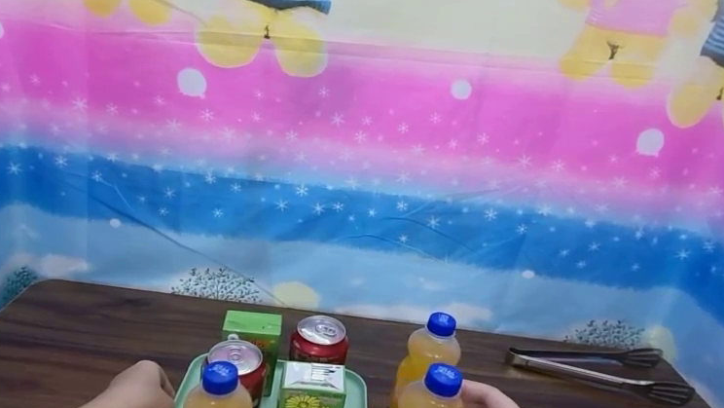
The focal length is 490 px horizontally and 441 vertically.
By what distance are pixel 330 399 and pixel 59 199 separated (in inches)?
20.24

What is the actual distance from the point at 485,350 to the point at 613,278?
0.770ft

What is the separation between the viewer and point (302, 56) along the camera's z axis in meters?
0.656

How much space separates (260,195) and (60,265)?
1.089 feet

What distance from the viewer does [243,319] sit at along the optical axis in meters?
0.537

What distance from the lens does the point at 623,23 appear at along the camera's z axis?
0.685 m

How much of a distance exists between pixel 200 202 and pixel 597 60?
59.1 cm

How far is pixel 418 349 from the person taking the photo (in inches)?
21.24

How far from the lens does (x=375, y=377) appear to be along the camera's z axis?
2.122 ft

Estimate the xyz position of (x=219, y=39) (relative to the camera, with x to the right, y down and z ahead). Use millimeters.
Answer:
(-186, -236, 626)

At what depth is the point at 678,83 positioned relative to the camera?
699 millimetres

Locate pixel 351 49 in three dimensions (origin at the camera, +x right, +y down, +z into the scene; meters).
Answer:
(-0.015, -0.231, 0.666)

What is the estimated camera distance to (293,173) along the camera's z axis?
703 millimetres

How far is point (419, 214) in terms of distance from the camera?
739 millimetres

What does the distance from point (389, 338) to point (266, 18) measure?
20.64 inches

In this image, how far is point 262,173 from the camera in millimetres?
696

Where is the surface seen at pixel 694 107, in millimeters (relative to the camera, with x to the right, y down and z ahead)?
(459, -148, 724)
